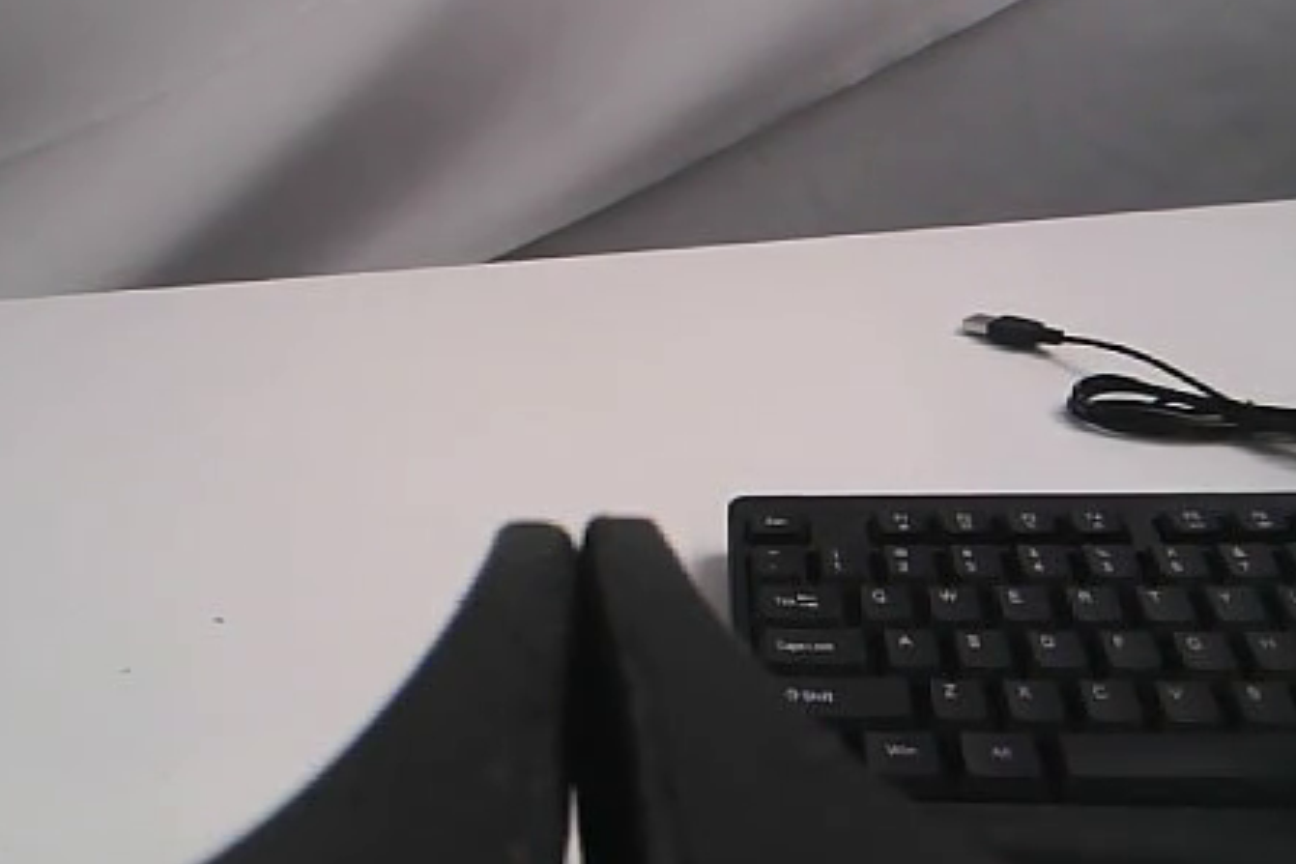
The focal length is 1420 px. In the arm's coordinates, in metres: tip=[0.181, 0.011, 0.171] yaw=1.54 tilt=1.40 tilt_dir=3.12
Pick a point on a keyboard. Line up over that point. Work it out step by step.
Keyboard: at (1091, 642)
Going straight down, the gripper lands: below the image
Offset right in the image ≈ 0.124 m
Offset up in the image ≈ 0.191 m
Image right, in the arm's axes = (cos(yaw), sin(yaw)) = (cos(1.54), sin(1.54)) = (0.031, 1.000)
Image up, in the arm's axes = (-sin(yaw), cos(yaw)) = (-1.000, 0.031)
Move = offset right * image right + offset up * image up = 0.124 * (0.031, 1.000) + 0.191 * (-1.000, 0.031) = (-0.187, 0.130) m
New position = tip + move = (0.181, 0.011) + (-0.187, 0.130) = (-0.006, 0.141) m
Distance to move = sqrt((-0.187)^2 + 0.130^2) = 0.228 m
Already lined up (within 0.02 m)? 0.228 >= 0.02, so no
